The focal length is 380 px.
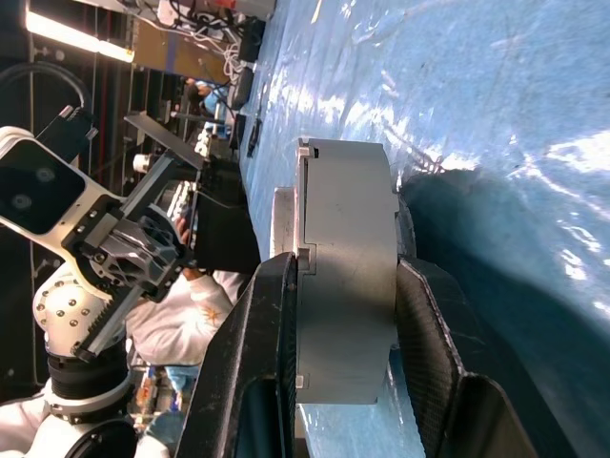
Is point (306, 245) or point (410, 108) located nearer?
point (306, 245)

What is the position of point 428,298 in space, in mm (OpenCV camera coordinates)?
(24, 12, 72)

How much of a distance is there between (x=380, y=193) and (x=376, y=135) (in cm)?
9.0

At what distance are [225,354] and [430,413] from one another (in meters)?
0.039

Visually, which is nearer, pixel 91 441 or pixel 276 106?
pixel 91 441

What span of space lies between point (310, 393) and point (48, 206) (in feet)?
0.571

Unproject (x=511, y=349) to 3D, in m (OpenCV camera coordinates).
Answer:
(0.036, 0.020, 0.063)

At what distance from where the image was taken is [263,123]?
0.573m

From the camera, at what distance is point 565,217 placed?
80 millimetres

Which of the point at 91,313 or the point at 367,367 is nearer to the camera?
the point at 367,367

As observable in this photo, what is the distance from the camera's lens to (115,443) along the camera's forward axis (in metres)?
0.313

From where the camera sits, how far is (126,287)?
20.9cm

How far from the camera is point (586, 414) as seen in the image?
7.2cm

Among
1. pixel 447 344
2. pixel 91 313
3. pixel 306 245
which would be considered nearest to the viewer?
pixel 447 344

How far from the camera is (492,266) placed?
9.9 centimetres

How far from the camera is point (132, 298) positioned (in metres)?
0.209

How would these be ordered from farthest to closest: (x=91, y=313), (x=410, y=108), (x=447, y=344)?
(x=91, y=313) → (x=410, y=108) → (x=447, y=344)

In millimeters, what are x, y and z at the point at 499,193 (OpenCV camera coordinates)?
(53, -10, 99)

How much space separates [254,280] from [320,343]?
0.092 ft

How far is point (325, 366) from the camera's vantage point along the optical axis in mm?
100

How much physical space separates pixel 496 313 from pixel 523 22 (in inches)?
3.00

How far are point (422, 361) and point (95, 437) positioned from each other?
328 mm

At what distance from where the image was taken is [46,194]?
0.195 meters
